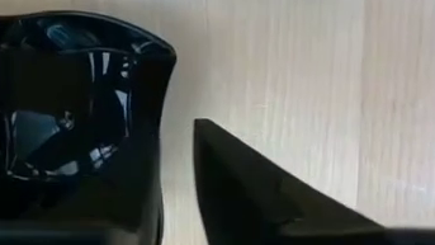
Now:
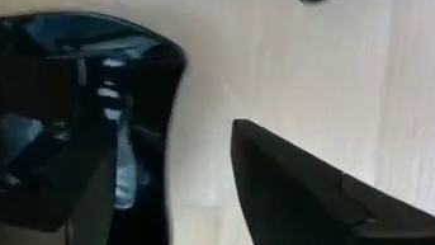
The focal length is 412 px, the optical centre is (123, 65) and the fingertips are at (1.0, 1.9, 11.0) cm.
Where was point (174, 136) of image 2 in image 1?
[167, 124]
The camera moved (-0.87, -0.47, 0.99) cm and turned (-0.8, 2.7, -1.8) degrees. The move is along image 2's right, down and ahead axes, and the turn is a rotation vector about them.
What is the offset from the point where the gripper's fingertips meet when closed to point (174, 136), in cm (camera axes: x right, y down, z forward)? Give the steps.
Match in image 1: (167, 124)
Lens distortion: small
Corrected for the turn = (167, 124) rotated by (0.8, -2.7, 1.8) degrees = (146, 119)
Disparity in x = 146 - 174 = -28 px
Pixels from centre = 146 - 123 = 23 px
Depth = (focal length · move right - pixels from centre · move ahead) / disparity = (412 · (-0.87) - 23 · 0.99) / (-28) = (-358.44 - 22.77) / (-28) = -381.21 / (-28) = 13.6 cm
Right of the camera = (x - centre x) · depth / focal length = (174 - 123) · 13.6 / 412 = 1.7 cm
Down from the camera = (y - centre y) · depth / focal length = (136 - 65) · 13.6 / 412 = 2.3 cm
Offset = (right, down, depth) - fingertips = (1.7, 2.3, 13.6) - (1.0, 1.9, 11.0) = (0.7, 0.4, 2.6) cm
Would the fingertips close on that exact spot? no
